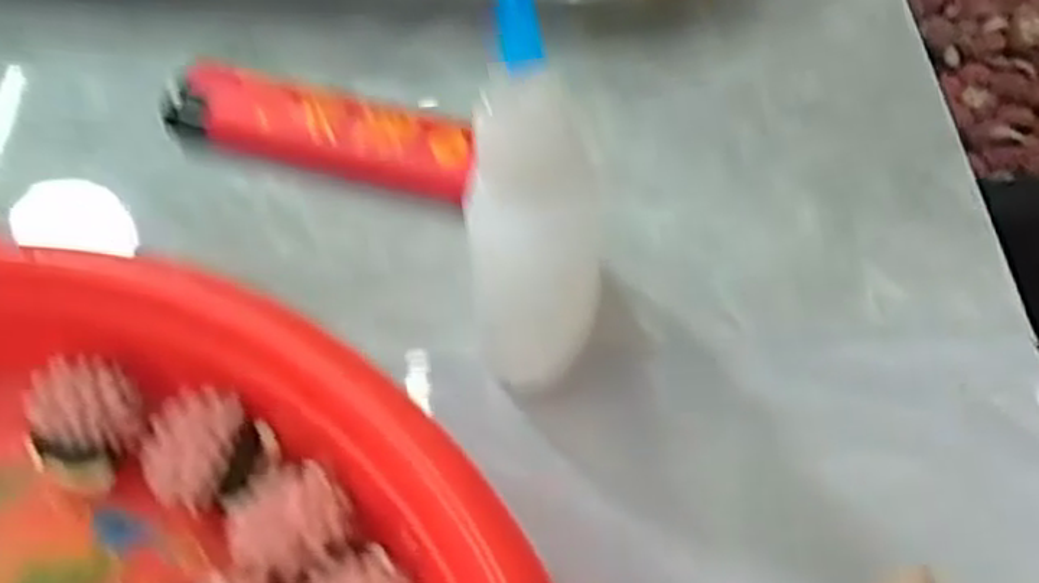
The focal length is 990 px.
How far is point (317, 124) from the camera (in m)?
0.214
